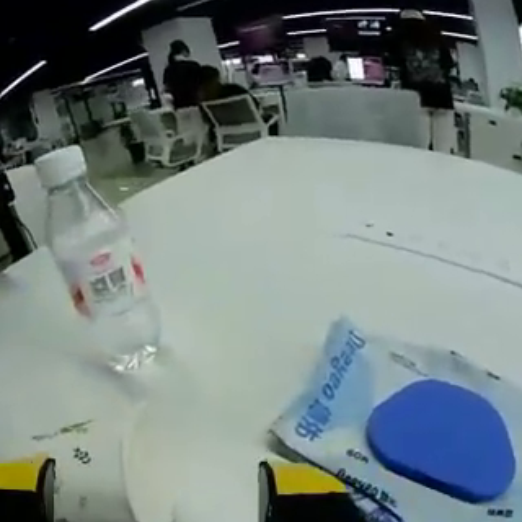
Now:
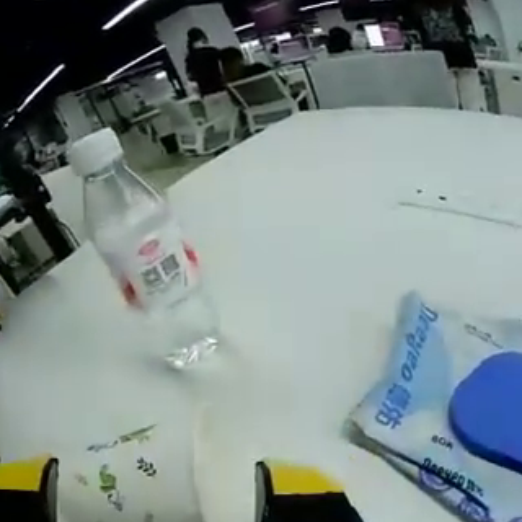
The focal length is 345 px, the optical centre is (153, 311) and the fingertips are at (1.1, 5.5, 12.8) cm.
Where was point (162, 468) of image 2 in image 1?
[96, 458]
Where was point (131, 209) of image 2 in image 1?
[88, 222]
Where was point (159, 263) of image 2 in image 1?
[107, 274]
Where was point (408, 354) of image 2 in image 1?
[331, 375]
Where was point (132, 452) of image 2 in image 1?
[71, 442]
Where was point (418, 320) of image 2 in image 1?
[345, 345]
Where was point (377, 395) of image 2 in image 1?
[298, 410]
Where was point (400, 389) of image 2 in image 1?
[321, 406]
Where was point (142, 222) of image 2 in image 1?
[97, 235]
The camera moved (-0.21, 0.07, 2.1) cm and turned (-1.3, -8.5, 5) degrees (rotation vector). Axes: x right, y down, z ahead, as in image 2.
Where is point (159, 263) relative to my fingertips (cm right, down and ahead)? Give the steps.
Match in image 1: (107, 274)
Lens distortion: small
With the camera's turn undone = (107, 274) rotated by (1.3, 8.5, -5) degrees = (155, 268)
Parallax in y = 268 - 263 = 5 px, too small to triangulate
Estimated depth ≈ 20.6 cm
Right of the camera = (x - centre x) * depth / focal length = (159 - 153) * 20.6 / 345 = 0.4 cm
Down from the camera = (y - centre y) * depth / focal length = (263 - 311) * 20.6 / 345 = -2.9 cm
From the fingertips = (right, down, depth) - fingertips = (0.4, -2.9, 20.6) - (1.1, 5.5, 12.8) = (-0.7, -8.4, 7.8) cm
Between the fingers? no
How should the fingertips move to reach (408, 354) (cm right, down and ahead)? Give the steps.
Match in image 1: (331, 375)
Lens distortion: too large to triangulate
Estimated depth ≈ 16.0 cm
Right of the camera ≈ 14.9 cm
Down from the camera ≈ 2.5 cm
From the fingertips = (right, down, depth) - fingertips = (14.9, 2.5, 16.0) - (1.1, 5.5, 12.8) = (13.8, -3.0, 3.2) cm
Between the fingers? no
